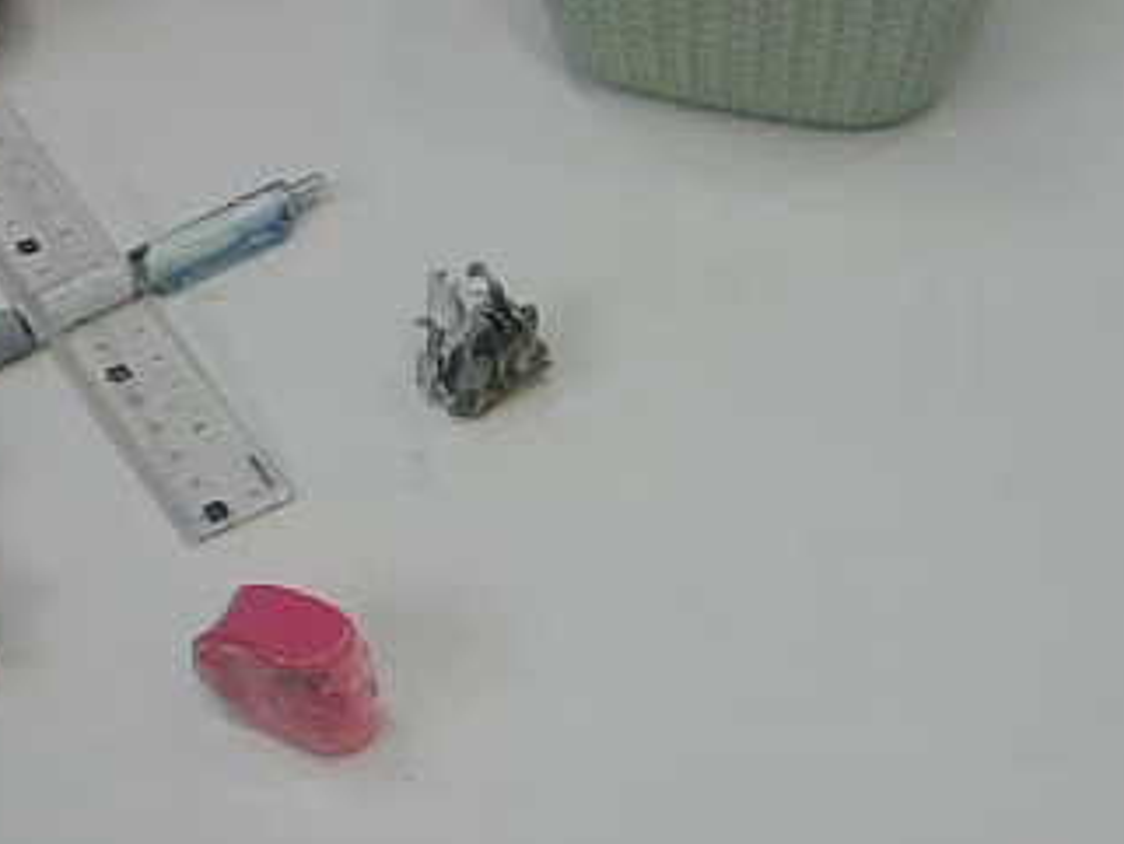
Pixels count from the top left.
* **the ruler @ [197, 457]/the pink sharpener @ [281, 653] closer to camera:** The pink sharpener.
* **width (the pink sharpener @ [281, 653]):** 4 centimeters.
